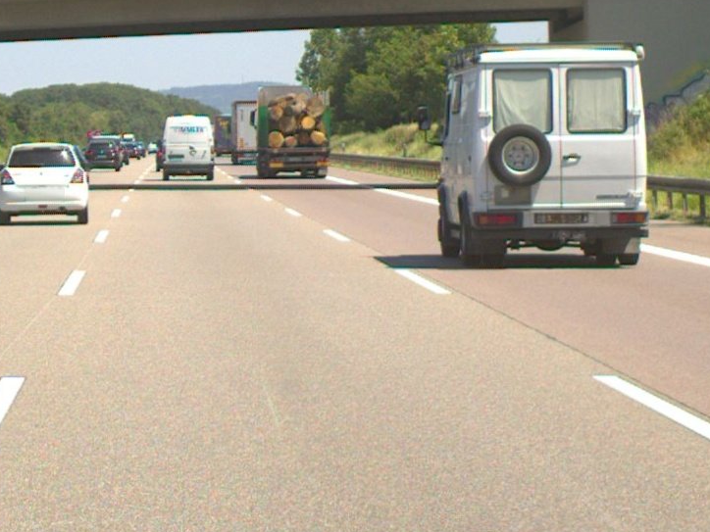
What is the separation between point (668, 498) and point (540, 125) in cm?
2465

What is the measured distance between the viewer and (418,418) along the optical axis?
18.4m

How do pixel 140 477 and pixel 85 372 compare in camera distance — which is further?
pixel 85 372

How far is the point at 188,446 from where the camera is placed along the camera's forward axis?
16698mm

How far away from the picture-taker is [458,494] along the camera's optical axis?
14.6 meters

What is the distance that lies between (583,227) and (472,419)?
68.2 ft

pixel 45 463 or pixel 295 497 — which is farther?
pixel 45 463

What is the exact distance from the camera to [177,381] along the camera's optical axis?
68.4ft

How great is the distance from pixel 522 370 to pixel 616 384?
1.36 meters

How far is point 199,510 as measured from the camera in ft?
45.2

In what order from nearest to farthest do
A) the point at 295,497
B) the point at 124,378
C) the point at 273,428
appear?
1. the point at 295,497
2. the point at 273,428
3. the point at 124,378

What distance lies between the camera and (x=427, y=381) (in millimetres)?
21224

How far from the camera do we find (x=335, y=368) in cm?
2247

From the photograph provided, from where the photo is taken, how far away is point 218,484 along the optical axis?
1493cm

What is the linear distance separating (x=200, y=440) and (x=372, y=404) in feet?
8.04

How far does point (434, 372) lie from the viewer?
72.0 feet

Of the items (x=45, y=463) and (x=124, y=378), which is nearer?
(x=45, y=463)

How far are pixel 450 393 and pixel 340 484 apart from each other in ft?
17.1

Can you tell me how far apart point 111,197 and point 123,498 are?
150 ft

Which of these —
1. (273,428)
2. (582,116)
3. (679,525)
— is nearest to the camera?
(679,525)

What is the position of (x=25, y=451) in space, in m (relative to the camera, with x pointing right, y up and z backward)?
(-1.63, -0.91, -16.55)

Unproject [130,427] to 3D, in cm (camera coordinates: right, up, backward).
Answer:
(-119, -85, -1783)

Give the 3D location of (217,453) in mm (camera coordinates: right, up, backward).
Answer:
(-671, -905, -16405)
